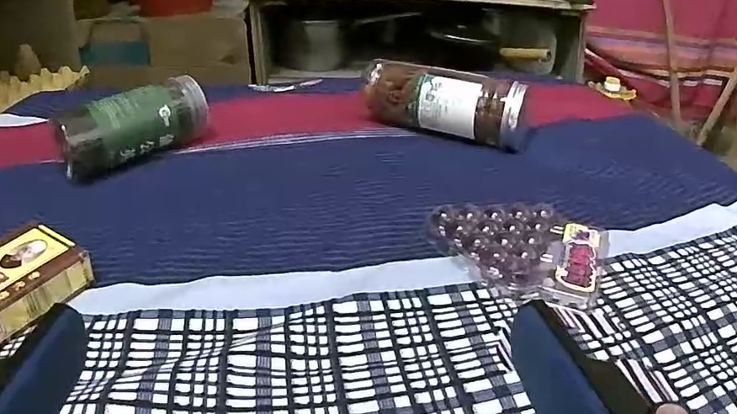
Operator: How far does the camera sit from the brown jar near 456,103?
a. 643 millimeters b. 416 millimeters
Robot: b
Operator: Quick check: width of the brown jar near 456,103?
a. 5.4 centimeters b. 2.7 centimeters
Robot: a
